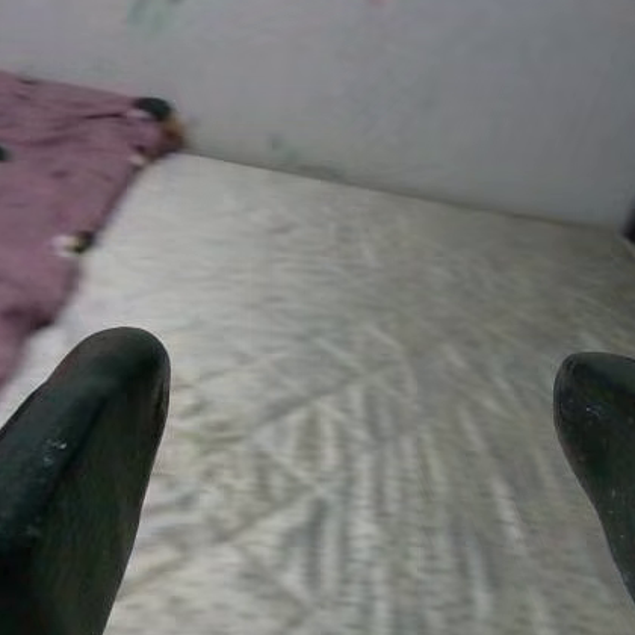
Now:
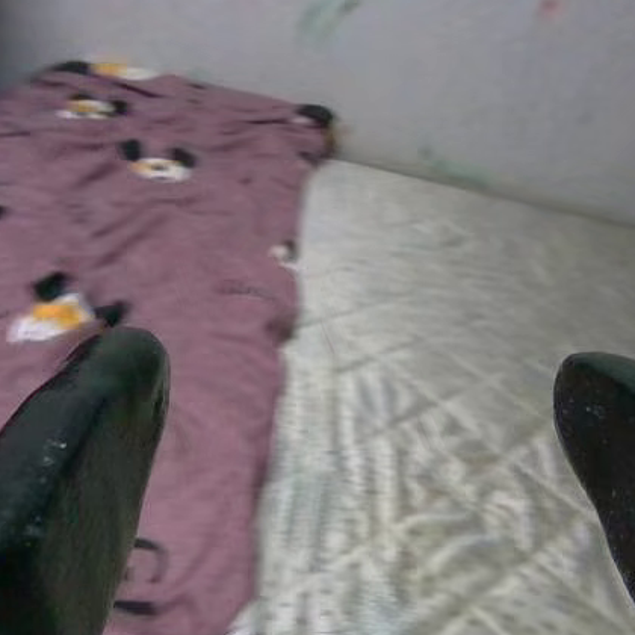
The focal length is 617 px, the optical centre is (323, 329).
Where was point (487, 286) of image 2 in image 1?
[301, 270]
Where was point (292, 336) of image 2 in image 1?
[50, 324]
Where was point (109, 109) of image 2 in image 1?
out of view
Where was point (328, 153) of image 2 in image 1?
[174, 147]
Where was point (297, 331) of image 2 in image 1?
[57, 319]
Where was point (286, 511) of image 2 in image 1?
out of view
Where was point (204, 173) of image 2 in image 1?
[13, 167]
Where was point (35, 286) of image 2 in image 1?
out of view
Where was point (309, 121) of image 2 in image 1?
[146, 114]
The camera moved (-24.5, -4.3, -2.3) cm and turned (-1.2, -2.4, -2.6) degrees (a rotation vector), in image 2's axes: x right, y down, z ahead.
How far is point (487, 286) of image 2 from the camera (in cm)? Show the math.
Same point in image 1: (301, 270)
Lens distortion: small
Corrected for the turn = (301, 270) rotated by (1.2, 2.4, 2.6) degrees = (330, 257)
Disparity in x = 330 − 487 = -157 px
Pixels from centre = 330 − 323 = 7 px
Depth = (focal length × move right − pixels from centre × move ahead) ÷ disparity = (617 × (-24.5) − 7 × (-2.3)) ÷ (-157) = (-15116.5 − (-16.1)) ÷ (-157) = -15100.4 ÷ (-157) = 96.2 cm
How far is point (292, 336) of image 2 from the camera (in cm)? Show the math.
Same point in image 1: (50, 324)
Lens distortion: small
Corrected for the turn = (50, 324) rotated by (1.2, 2.4, 2.6) degrees = (81, 300)
Disparity in x = 81 − 292 = -211 px
Pixels from centre = 81 − 323 = -242 px
Depth = (focal length × move right − pixels from centre × move ahead) ÷ disparity = (617 × (-24.5) − (-242) × (-2.3)) ÷ (-211) = (-15116.5 − 556.6) ÷ (-211) = -15673.1 ÷ (-211) = 74.3 cm
